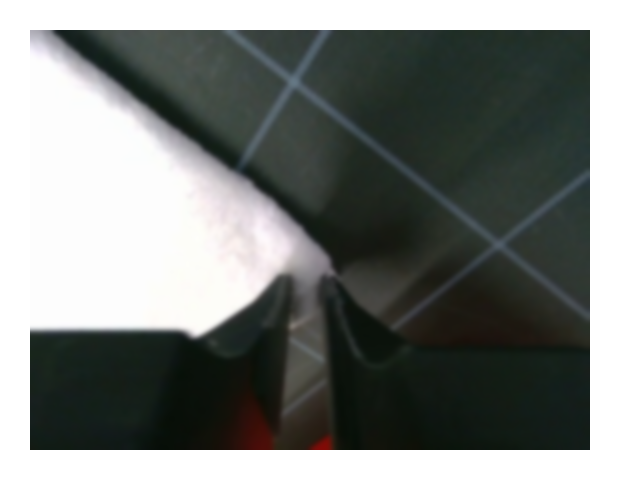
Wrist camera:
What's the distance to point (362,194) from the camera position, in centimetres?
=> 14.1 cm
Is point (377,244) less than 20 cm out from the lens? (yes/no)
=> yes
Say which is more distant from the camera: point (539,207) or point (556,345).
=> point (556,345)
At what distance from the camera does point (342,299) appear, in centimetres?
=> 11.1 cm
